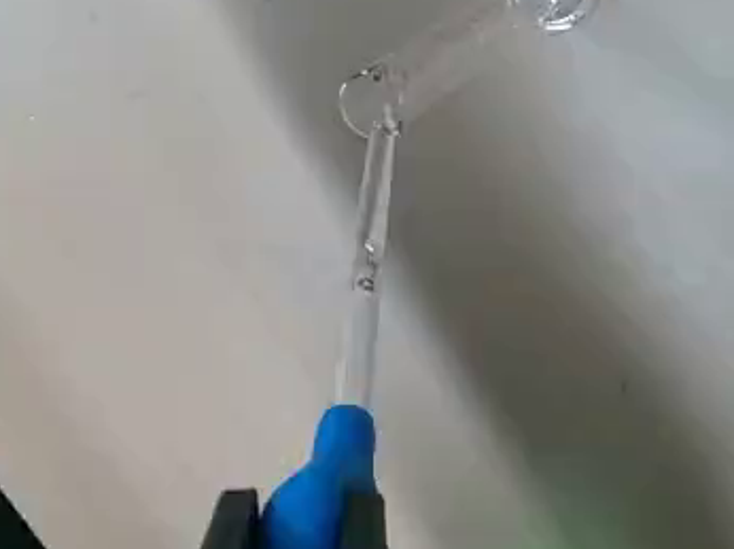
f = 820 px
Prompt: camera distance: the point at x=153, y=543 less than the blue bulb at x=312, y=545?
[1] No
[2] Yes
Response: 1

Prompt: Guess how far the point at x=533, y=210 is from the lens.
[1] 826 mm
[2] 1165 mm
[3] 586 mm
Response: 3

Prompt: Does the point at x=329, y=463 lie beyond 200 mm of the camera?
[1] Yes
[2] No
Response: 2

